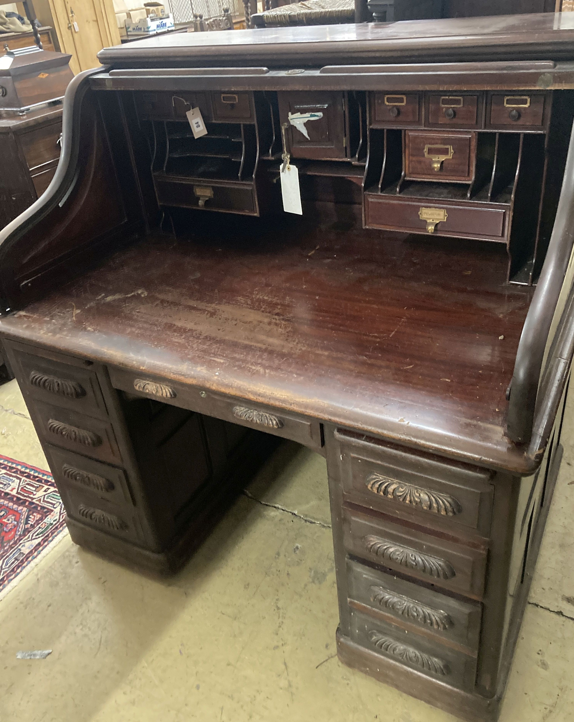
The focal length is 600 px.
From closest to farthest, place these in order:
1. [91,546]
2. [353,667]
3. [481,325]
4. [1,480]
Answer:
[481,325]
[353,667]
[91,546]
[1,480]

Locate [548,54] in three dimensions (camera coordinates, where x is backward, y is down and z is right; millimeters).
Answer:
(-1103, -560, 478)

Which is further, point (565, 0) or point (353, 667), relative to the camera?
point (565, 0)

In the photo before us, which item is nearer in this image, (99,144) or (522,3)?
(99,144)

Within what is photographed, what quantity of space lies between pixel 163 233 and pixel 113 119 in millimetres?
349

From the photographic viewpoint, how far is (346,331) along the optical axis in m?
1.29

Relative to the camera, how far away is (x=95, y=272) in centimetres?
167

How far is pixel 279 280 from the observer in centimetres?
152

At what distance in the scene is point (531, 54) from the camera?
1117 mm

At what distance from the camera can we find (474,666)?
4.26 feet

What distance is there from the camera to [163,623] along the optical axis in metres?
1.71

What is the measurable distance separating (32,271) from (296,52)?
0.84m

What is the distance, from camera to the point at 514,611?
1506 mm

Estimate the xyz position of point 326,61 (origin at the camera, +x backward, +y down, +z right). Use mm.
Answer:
(-1326, -658, 86)

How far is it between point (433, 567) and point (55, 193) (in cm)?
129

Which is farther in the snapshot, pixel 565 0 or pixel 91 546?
pixel 565 0

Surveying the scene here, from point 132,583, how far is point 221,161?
50.6 inches

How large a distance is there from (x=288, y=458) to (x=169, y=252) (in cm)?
93

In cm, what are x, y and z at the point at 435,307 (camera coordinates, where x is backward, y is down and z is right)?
(-134, -12, 33)

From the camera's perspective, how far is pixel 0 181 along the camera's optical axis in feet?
8.86

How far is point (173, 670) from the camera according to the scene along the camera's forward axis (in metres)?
1.59

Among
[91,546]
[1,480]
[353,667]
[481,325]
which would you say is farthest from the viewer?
[1,480]

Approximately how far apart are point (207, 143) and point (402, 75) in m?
0.71
